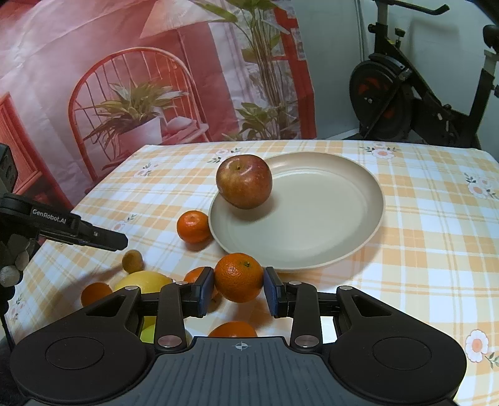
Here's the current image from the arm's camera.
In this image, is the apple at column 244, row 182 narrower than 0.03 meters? No
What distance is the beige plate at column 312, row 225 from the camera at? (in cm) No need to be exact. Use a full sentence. From the viewpoint of this photo, the beige plate at column 312, row 225 is 24 centimeters away.
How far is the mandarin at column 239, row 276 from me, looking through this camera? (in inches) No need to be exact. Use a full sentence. Seen from the camera, the mandarin at column 239, row 276 lies at a depth of 5 inches.
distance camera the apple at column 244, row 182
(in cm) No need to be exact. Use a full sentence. Measured from the camera, the apple at column 244, row 182 is 25 centimeters away.
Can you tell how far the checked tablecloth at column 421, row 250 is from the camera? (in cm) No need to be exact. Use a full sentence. The depth of the checked tablecloth at column 421, row 250 is 18 centimeters.
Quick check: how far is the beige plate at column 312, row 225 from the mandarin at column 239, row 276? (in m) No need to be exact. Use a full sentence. The Euclidean distance from the beige plate at column 312, row 225 to the mandarin at column 239, row 276 measures 0.14 meters.
